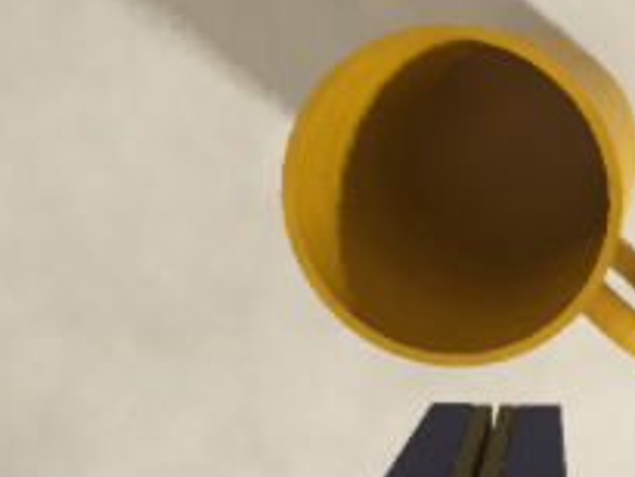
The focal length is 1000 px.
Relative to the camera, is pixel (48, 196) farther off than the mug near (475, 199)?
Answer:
yes
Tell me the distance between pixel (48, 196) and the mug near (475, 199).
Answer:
156 mm
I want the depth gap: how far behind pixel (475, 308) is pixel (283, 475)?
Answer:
111 mm
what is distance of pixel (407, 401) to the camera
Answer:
366 mm
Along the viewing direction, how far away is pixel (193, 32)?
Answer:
367 mm
